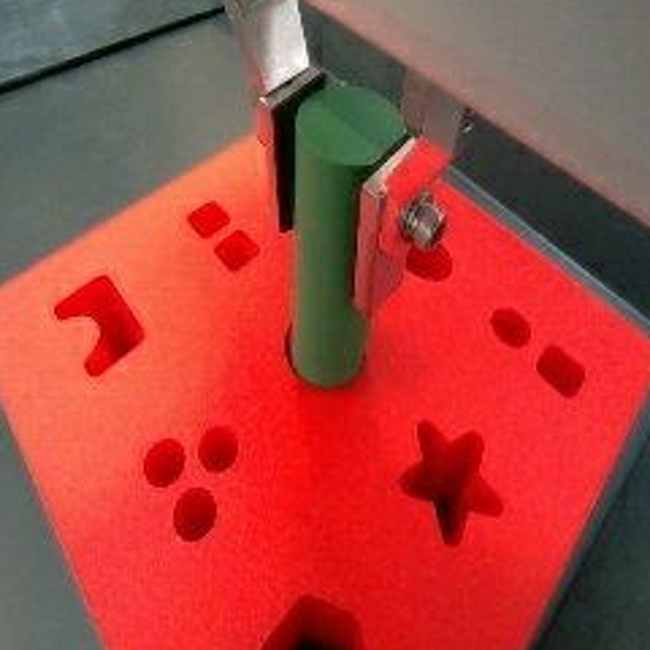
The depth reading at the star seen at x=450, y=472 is 179mm.
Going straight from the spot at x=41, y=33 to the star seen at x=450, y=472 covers 448mm.
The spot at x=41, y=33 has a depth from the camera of 380mm.
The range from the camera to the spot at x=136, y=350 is 180mm.
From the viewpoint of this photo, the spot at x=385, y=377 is 182mm away.
